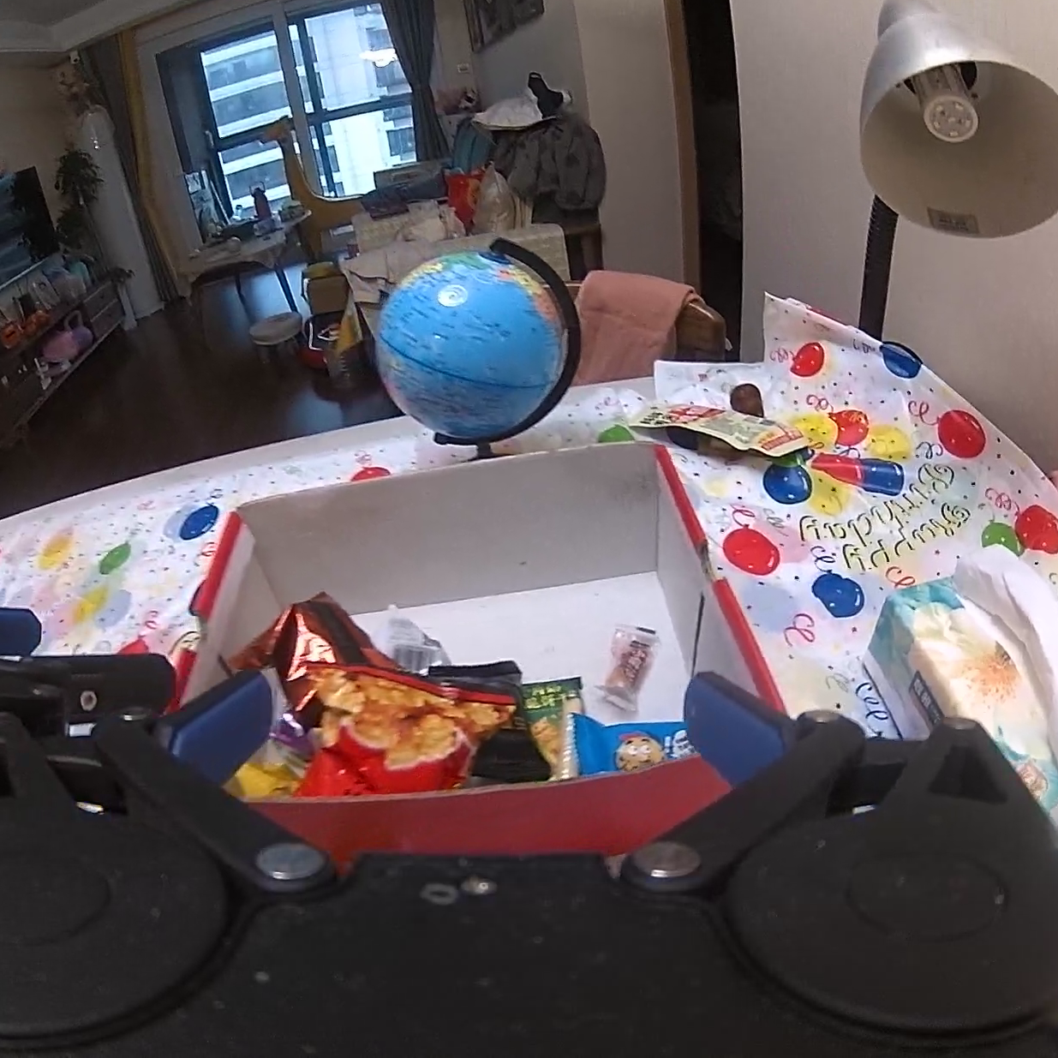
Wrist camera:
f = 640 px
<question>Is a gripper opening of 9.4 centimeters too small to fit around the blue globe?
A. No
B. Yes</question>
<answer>B</answer>
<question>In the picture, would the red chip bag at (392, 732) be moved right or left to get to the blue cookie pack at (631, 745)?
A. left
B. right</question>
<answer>B</answer>
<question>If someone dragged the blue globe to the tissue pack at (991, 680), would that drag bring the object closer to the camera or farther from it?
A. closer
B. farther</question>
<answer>A</answer>
